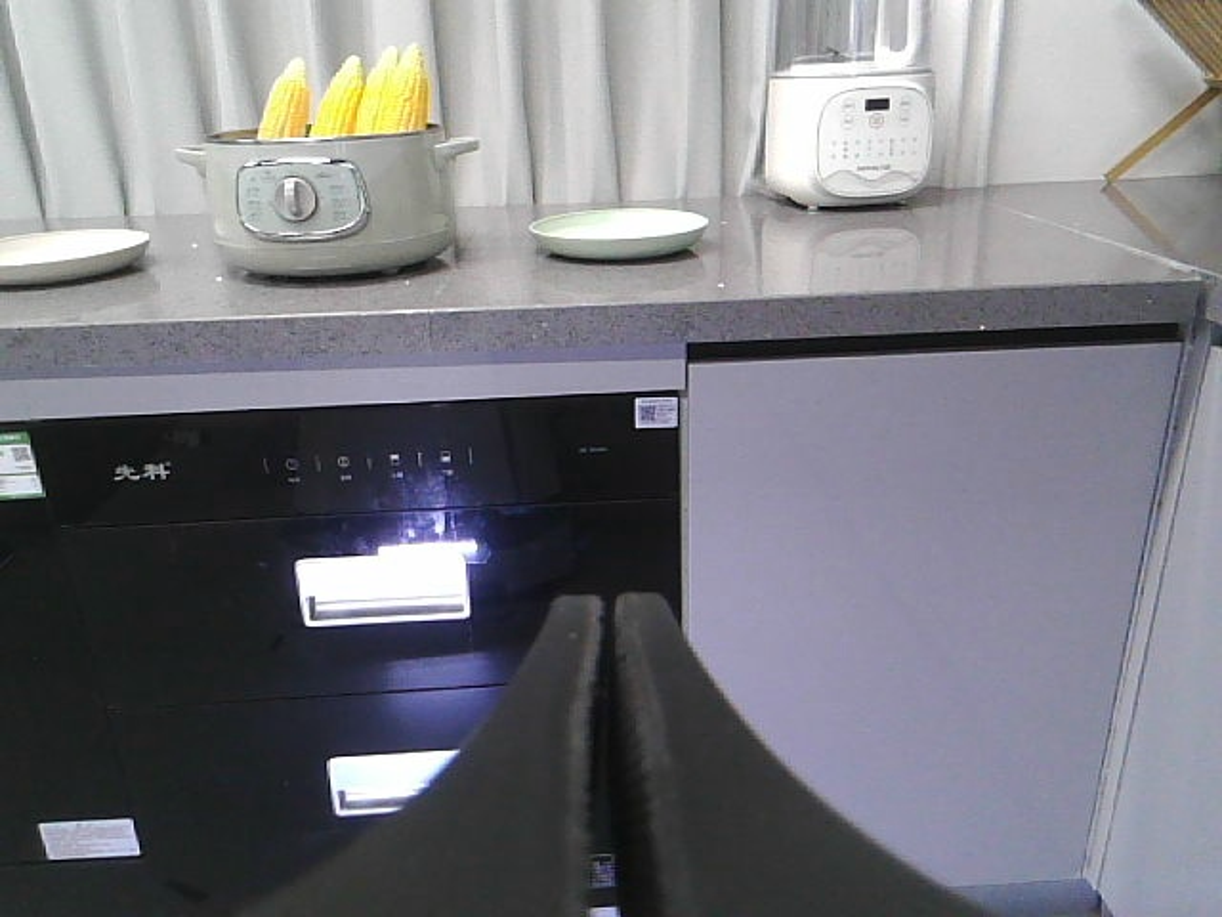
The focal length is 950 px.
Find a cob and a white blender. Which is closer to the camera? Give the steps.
Cob: at (287, 113), depth ≈ 102.1 cm
White blender: at (850, 100), depth ≈ 119.6 cm
Comparison: 102.1 < 119.6
Closer to the camera: cob
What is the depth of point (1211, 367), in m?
0.856
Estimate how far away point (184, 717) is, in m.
0.999
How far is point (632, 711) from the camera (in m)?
0.091
